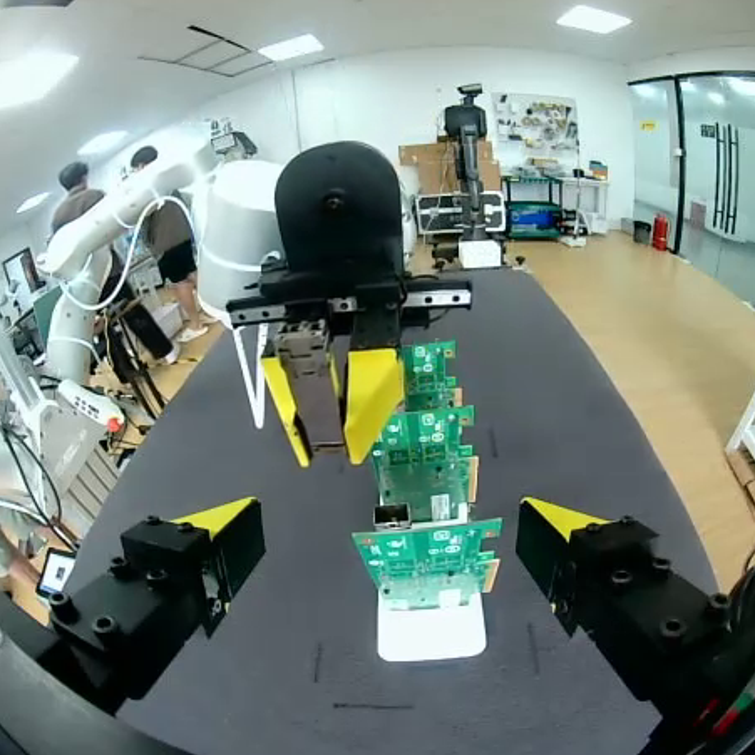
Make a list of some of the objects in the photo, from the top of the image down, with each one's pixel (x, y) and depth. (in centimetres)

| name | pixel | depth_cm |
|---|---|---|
| cardboard box | [441, 151] | 293.9 |
| cardboard box | [434, 178] | 313.2 |
| red fire extinguisher | [662, 225] | 295.2 |
| white storage bin | [168, 317] | 259.6 |
| green circuit board | [424, 365] | 26.8 |
| green circuit board | [449, 395] | 28.6 |
| green circuit board | [429, 436] | 20.9 |
| green circuit board | [437, 491] | 24.2 |
| green circuit board | [426, 566] | 15.9 |

